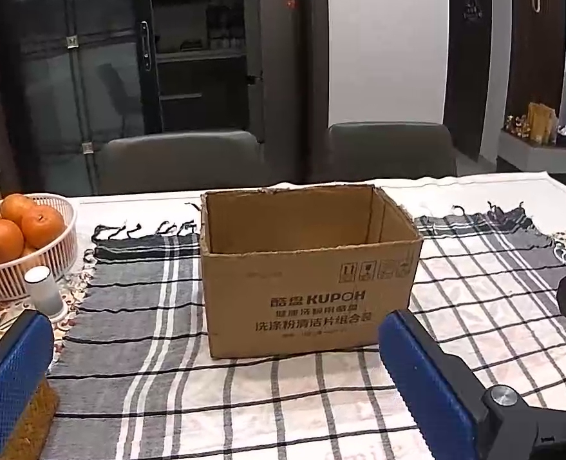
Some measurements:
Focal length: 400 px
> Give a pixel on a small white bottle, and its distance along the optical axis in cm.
44,290, 45.0 cm
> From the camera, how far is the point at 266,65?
The point at 266,65 sits about 172.5 cm away.
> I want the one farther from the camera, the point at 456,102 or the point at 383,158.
It would be the point at 456,102.
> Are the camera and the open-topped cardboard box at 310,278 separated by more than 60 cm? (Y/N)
N
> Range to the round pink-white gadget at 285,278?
I don't see a round pink-white gadget.
